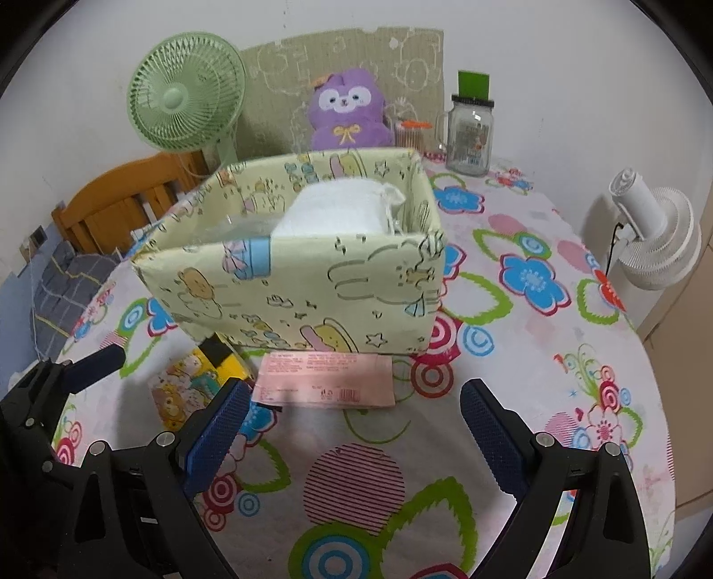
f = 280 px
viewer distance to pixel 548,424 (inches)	5.4
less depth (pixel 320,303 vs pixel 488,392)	pixel 488,392
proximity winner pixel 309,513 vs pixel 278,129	pixel 309,513
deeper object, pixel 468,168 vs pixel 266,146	pixel 266,146
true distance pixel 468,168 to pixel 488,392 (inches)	16.5
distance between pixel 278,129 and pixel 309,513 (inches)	25.2
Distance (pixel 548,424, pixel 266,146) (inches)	26.4
